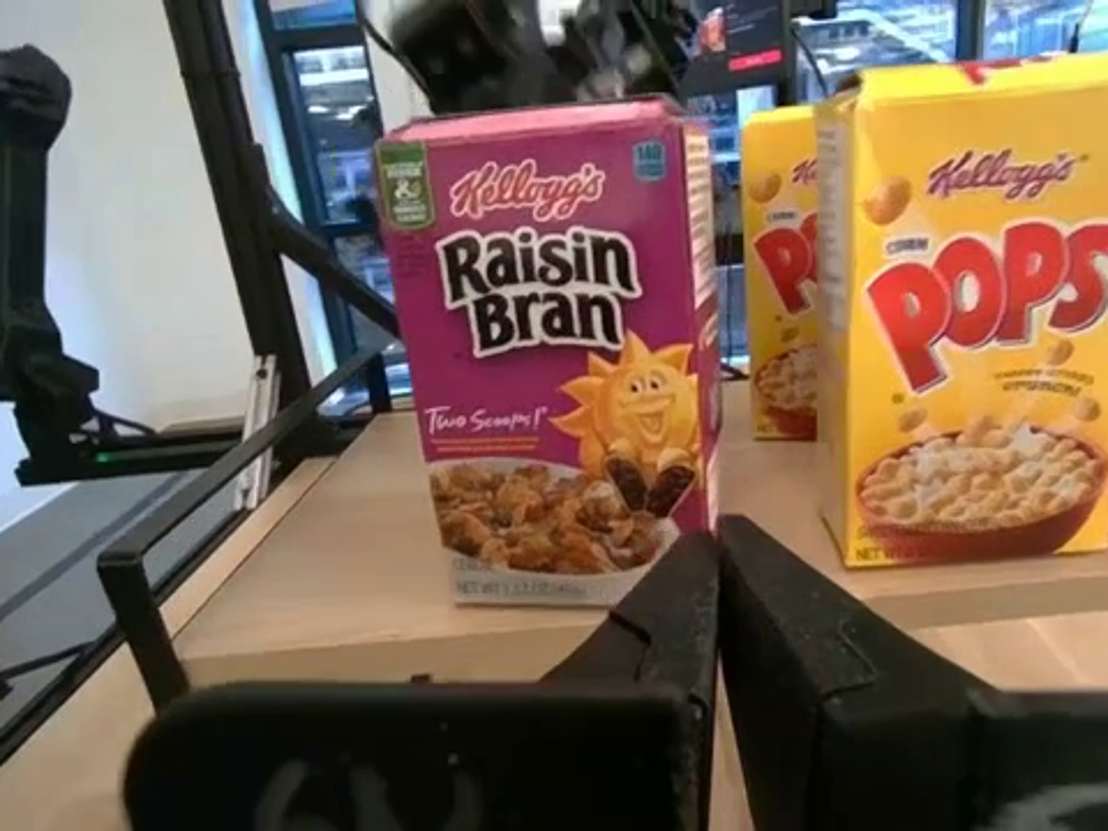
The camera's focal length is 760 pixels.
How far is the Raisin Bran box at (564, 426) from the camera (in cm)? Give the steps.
Real size ≈ 12.4 cm
Opposite edges: (537, 108), (580, 605)
Size in the image = √((580 − 537)² + (605 − 108)²) = 499 px
Distance = focal length × real size / size in the image = 760 × 12.4 / 499 = 18.9 cm
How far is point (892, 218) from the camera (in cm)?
17.7
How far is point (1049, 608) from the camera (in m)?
0.202
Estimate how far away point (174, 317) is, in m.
3.017
